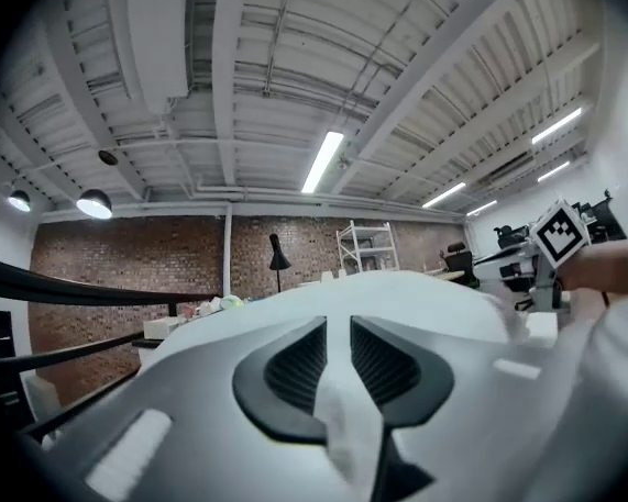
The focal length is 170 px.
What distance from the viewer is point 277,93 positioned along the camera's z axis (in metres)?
1.419

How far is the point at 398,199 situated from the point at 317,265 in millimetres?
2960

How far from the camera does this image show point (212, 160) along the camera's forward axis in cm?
229.3

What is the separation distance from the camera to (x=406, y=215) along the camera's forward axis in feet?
14.181

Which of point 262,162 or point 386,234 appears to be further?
point 386,234

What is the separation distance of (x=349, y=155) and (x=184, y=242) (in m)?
3.165

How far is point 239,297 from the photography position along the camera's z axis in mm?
2698

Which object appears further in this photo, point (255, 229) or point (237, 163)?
point (255, 229)

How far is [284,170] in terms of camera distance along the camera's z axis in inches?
110.57

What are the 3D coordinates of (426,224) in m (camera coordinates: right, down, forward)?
(3.524, -0.793, 4.518)

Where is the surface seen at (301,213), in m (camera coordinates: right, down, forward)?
(-0.256, -0.767, 3.385)

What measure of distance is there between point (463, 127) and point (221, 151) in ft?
12.487

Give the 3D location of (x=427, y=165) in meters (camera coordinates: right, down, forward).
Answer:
(2.212, -1.683, 2.584)

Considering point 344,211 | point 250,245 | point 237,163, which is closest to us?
point 237,163

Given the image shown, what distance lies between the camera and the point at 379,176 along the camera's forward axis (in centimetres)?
317.5

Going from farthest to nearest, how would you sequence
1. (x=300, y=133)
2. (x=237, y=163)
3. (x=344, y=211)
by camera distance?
(x=344, y=211), (x=237, y=163), (x=300, y=133)

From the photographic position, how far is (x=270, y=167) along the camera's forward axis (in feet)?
8.782

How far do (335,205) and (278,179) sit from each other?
4.592 ft

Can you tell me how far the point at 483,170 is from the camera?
2515 mm

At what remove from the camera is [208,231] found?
9.143 feet

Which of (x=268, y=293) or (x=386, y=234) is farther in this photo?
(x=386, y=234)

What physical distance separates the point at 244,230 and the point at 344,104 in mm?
2571

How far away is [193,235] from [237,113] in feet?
6.972
